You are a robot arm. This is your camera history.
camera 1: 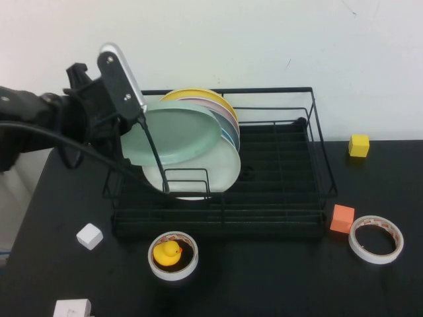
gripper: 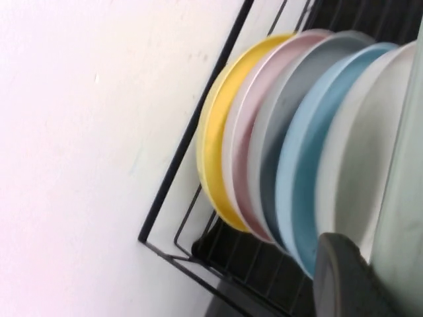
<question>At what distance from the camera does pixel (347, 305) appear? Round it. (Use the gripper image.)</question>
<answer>Approximately 0.08 m</answer>
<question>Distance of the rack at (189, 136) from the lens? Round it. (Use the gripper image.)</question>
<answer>Approximately 0.46 m</answer>
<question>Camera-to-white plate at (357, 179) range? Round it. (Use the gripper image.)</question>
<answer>Approximately 0.26 m</answer>
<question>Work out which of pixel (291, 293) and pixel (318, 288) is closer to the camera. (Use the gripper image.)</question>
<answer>Pixel (318, 288)</answer>
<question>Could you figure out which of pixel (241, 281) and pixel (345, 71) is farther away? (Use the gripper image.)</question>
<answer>Pixel (241, 281)</answer>
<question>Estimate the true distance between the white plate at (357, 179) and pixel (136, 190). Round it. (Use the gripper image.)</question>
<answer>Approximately 0.25 m</answer>
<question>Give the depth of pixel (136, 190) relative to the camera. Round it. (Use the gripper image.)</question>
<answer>Approximately 0.43 m</answer>
